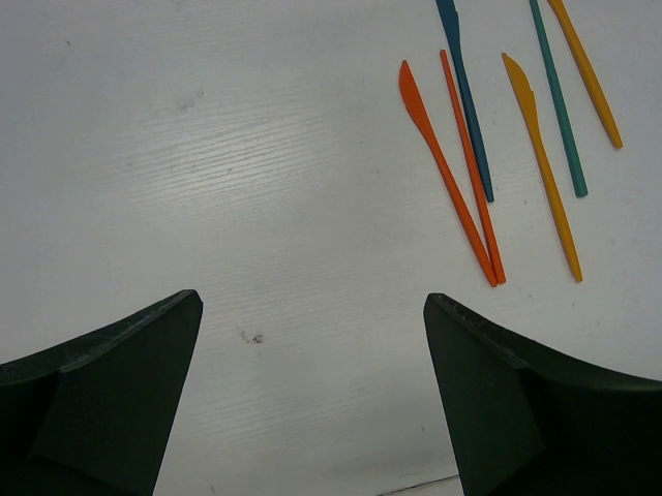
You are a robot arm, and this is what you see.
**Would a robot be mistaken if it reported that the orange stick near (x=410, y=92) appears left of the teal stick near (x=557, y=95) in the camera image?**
No.

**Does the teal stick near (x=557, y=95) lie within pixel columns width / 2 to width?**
Yes.

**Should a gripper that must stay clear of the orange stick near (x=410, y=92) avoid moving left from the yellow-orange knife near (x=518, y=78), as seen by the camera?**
Yes.

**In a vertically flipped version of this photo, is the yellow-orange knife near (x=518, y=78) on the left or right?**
Right.

